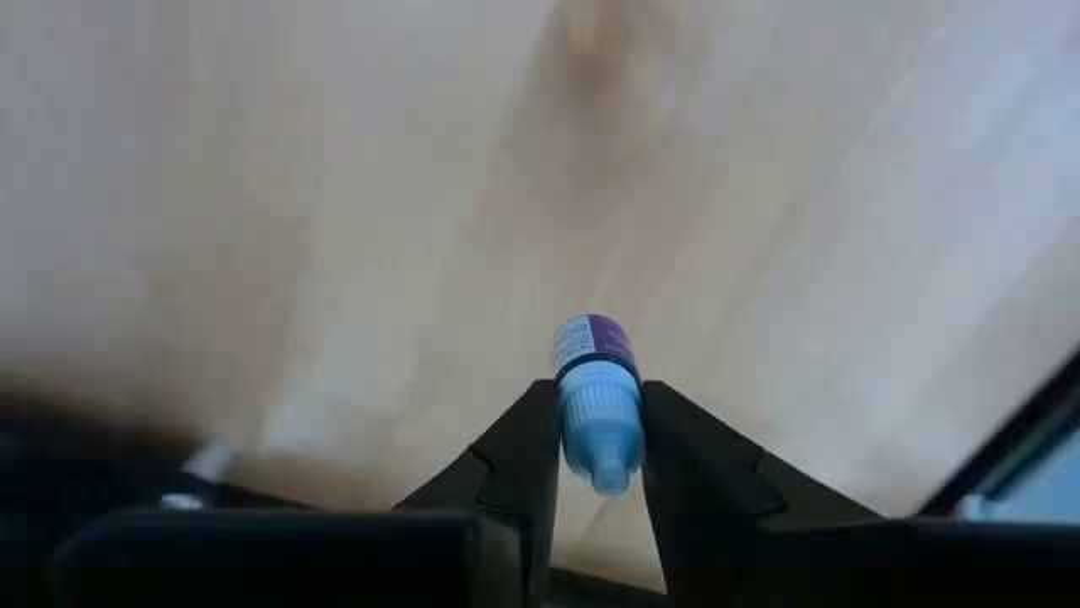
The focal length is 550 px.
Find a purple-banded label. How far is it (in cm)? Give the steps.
Location: (610, 340)
Edges: (556, 345), (627, 341)
Apparent size = √((627 - 556)² + (345 - 341)²) = 71 px
True size ≈ 1.5 cm
Distance = focal length · true size / apparent size = 550 · 1.5 / 71 = 11.6 cm
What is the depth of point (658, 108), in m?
0.16
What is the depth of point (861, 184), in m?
0.17
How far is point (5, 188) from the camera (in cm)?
16.0
